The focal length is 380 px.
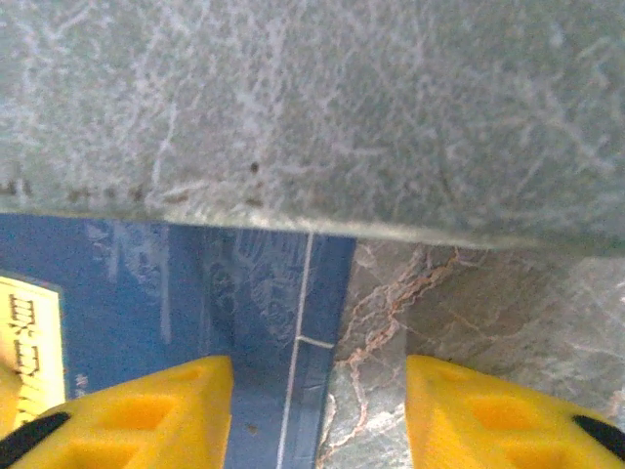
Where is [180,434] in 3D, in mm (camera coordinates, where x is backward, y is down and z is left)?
(-63, 34, 23)

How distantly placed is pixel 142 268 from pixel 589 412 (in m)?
0.11

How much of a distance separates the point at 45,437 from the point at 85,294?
6.3 centimetres

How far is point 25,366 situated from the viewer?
12.3 cm

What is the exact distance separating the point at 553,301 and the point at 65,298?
131 millimetres

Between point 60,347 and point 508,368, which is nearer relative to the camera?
point 508,368

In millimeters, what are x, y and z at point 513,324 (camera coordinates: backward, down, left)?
(-83, 20, -43)

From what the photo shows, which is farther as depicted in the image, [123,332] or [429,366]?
[123,332]

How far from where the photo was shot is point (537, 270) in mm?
79

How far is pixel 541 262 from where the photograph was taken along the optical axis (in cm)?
8.0

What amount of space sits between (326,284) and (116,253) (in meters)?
0.06

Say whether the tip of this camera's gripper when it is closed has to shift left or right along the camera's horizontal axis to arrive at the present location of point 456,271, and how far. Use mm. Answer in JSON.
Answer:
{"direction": "right", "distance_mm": 31}

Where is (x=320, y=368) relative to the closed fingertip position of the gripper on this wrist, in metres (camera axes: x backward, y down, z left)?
(-0.007, 0.001, -0.001)

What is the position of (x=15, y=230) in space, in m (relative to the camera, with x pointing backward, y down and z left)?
(-0.113, 0.000, 0.090)

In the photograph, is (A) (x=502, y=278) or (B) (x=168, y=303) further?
(B) (x=168, y=303)

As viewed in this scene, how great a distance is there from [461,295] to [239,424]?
0.07 metres

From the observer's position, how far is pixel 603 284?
7.5cm

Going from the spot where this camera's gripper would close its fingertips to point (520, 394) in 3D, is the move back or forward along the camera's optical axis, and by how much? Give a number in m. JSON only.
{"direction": "back", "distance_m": 0.023}

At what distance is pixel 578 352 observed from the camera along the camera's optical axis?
8.1 centimetres

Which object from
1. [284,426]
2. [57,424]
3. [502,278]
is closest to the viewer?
[57,424]

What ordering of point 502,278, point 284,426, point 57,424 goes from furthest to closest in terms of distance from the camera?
point 284,426
point 502,278
point 57,424

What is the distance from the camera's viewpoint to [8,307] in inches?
4.70

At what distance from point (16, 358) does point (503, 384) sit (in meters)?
0.14

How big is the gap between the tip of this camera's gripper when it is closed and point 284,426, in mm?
26

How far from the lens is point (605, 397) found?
0.08 m

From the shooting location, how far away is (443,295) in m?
0.09

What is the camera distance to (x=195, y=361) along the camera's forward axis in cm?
8.6
